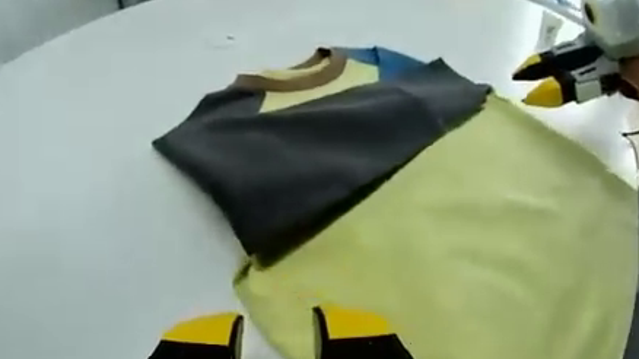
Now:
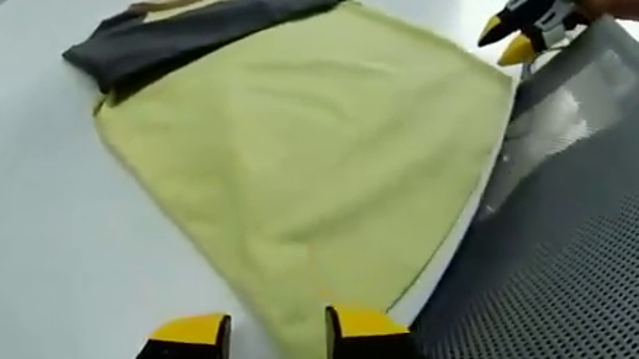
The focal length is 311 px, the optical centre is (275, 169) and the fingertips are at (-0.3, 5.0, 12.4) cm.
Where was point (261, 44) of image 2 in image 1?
[437, 171]
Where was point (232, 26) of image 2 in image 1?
[402, 142]
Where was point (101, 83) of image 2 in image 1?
[235, 222]
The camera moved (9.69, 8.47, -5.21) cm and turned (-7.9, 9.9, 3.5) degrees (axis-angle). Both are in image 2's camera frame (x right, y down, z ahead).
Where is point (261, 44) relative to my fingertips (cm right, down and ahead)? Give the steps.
Same point in image 1: (437, 171)
Lens distortion: too large to triangulate
Estimated depth ≈ 28.2 cm
Right of the camera ≈ -1.3 cm
Down from the camera ≈ -12.0 cm
Offset = (right, down, depth) − fingertips = (-1.3, -12.0, 28.2) − (-0.3, 5.0, 12.4) = (-1.0, -17.0, 15.8) cm
Between the fingers? no
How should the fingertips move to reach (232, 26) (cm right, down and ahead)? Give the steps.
Same point in image 1: (402, 142)
Lens distortion: too large to triangulate
Estimated depth ≈ 29.5 cm
Right of the camera ≈ -4.4 cm
Down from the camera ≈ -14.7 cm
Offset = (right, down, depth) − fingertips = (-4.4, -14.7, 29.5) − (-0.3, 5.0, 12.4) = (-4.1, -19.7, 17.1) cm
Between the fingers? no
